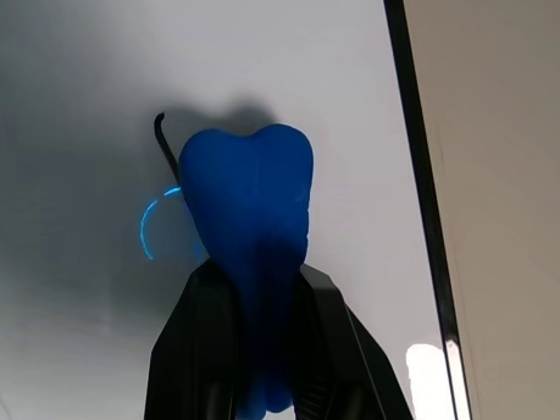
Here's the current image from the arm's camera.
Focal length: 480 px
A string stretched from the blue eraser located at (251, 219) to pixel (211, 314) would measure 30 millimeters.
Of pixel (126, 222) and pixel (359, 368), the one nearer the lens is pixel (359, 368).
The distance between the camera and pixel (211, 314) comes out to 97 millimeters.
From where the picture was taken, the blue eraser located at (251, 219) is about 120 millimeters away.
Looking at pixel (245, 153) and pixel (165, 309), the one further back is pixel (165, 309).
The distance of pixel (359, 368) from pixel (205, 222) is about 51 millimeters.
Measured from the camera, pixel (205, 222) is 117 millimeters away.
